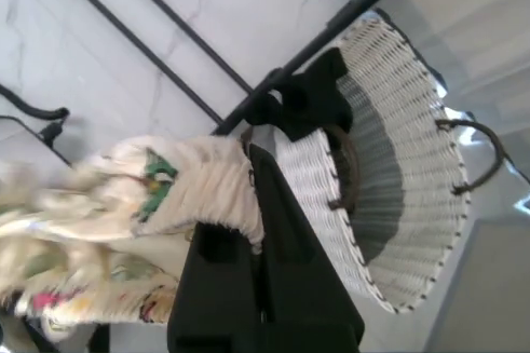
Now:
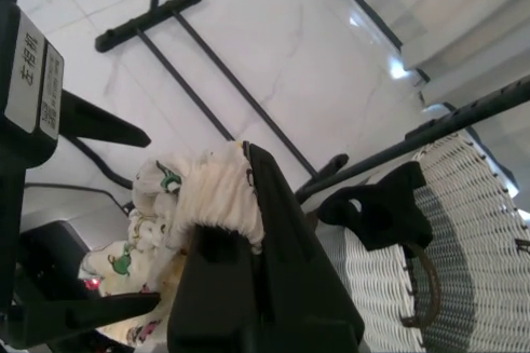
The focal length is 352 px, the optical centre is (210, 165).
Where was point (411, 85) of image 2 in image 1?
out of view
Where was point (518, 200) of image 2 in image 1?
[446, 99]
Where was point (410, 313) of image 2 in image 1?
[336, 196]
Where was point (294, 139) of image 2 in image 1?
[226, 57]
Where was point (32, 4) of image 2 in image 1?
out of view
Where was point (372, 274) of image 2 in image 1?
[301, 167]
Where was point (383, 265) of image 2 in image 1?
[309, 154]
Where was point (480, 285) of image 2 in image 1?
[408, 172]
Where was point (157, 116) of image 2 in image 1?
[72, 42]
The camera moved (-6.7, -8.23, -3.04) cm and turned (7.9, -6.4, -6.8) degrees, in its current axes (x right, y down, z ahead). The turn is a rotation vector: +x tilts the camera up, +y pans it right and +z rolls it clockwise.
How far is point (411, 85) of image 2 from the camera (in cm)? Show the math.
Match in image 1: out of view, so can't triangulate
Estimated depth ≈ 129.7 cm
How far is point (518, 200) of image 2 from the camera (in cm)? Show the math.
Match in image 1: (446, 99)
Lens distortion: too large to triangulate
Estimated depth ≈ 122.6 cm
